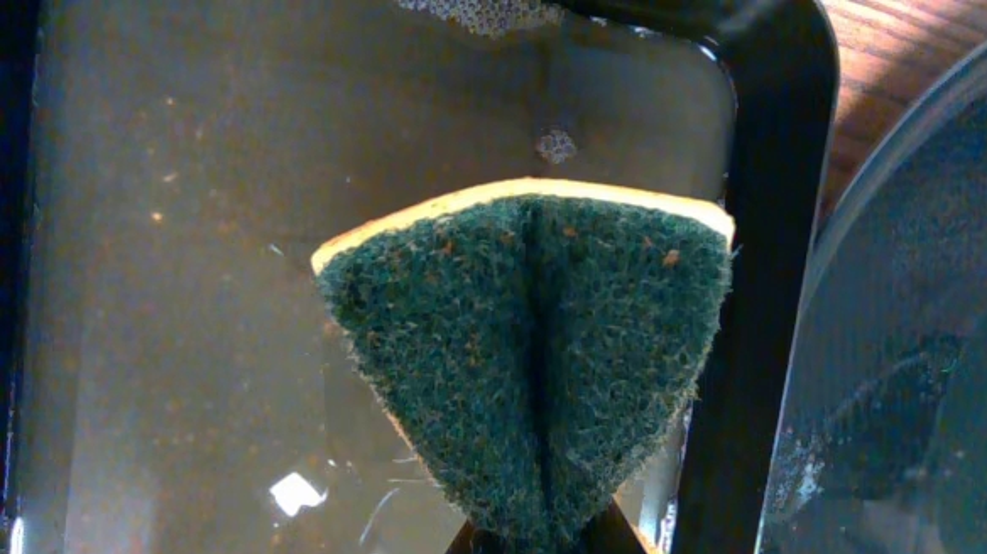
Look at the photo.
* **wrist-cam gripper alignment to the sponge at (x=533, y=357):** Left 0 centimetres, up 3 centimetres.
